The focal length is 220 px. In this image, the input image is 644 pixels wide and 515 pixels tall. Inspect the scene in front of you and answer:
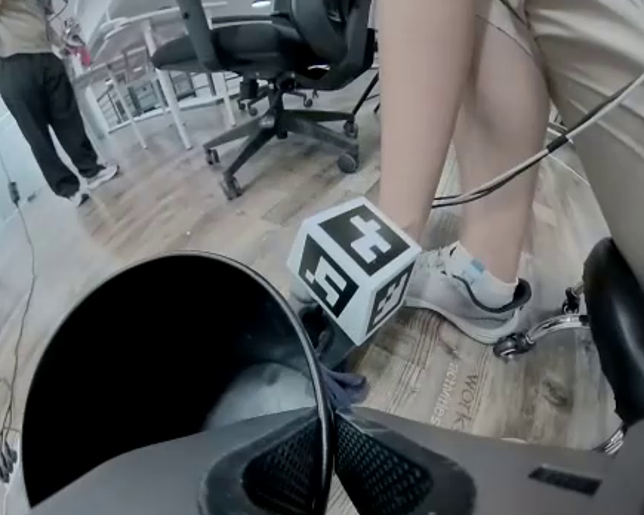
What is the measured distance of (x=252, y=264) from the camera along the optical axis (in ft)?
1.593

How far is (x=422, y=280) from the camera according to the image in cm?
33.7

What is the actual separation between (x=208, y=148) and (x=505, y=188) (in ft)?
3.450

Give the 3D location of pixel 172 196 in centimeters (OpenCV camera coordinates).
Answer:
(-57.6, -25.6, 78.9)

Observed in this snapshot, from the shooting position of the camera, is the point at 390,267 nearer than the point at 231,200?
Yes

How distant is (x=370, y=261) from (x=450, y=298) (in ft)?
0.790

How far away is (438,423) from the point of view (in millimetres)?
239

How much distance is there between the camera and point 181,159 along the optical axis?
42.98 inches

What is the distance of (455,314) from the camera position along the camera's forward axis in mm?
322

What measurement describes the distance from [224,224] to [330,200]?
30.3 centimetres

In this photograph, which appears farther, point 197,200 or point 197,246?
point 197,200

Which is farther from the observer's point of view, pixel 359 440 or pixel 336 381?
pixel 336 381

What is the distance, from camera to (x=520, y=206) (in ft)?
0.719

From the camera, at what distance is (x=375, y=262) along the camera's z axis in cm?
14.2

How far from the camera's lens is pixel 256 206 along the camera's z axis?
2.119 ft

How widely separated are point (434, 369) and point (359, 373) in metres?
0.122

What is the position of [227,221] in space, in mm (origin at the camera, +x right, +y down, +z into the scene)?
(-266, -107, 614)

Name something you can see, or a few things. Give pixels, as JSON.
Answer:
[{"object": "trash bin", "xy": [120, 366]}]
